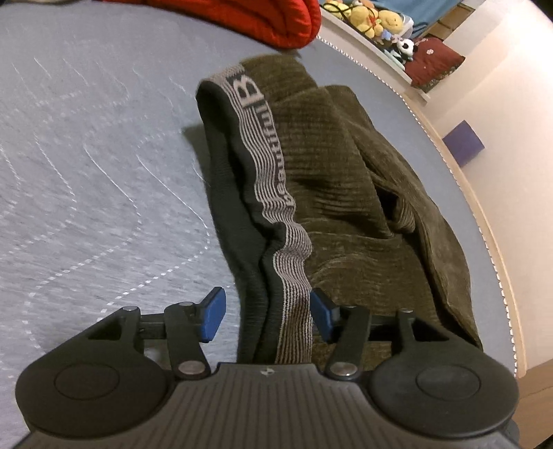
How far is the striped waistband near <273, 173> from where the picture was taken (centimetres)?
~21.5 cm
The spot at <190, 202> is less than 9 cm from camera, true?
no
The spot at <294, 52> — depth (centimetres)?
~60.4 cm
